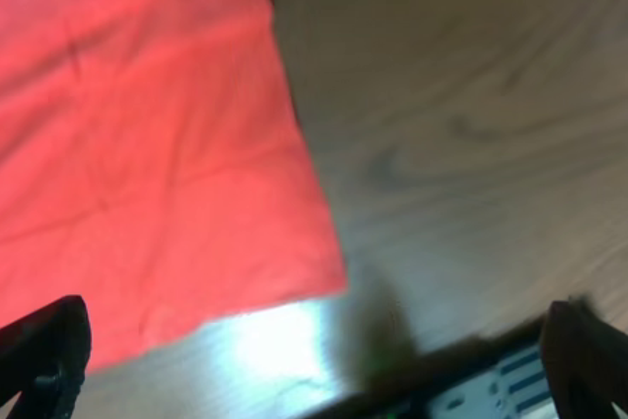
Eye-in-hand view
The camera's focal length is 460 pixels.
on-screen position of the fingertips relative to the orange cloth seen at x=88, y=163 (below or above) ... below
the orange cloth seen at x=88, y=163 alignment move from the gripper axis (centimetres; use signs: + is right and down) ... -17.8, 7.3
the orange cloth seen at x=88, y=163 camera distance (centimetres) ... 35.5
